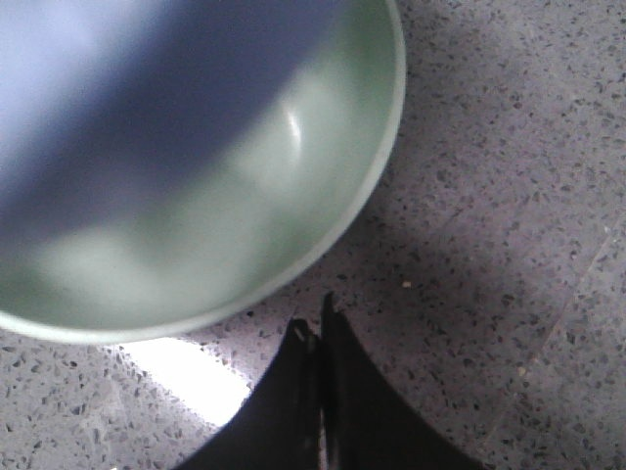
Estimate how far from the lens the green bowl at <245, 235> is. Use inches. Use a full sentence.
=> From the viewpoint of this photo, the green bowl at <245, 235> is 6.1 inches away.
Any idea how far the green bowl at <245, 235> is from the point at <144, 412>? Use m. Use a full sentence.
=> Taking depth into account, the green bowl at <245, 235> and the point at <144, 412> are 0.060 meters apart.
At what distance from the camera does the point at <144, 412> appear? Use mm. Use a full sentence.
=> From the lens, the point at <144, 412> is about 143 millimeters away.
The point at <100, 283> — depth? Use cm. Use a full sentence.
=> The camera is separated from the point at <100, 283> by 14.7 centimeters.
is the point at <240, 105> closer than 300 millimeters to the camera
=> yes
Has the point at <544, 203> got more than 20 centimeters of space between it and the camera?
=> no
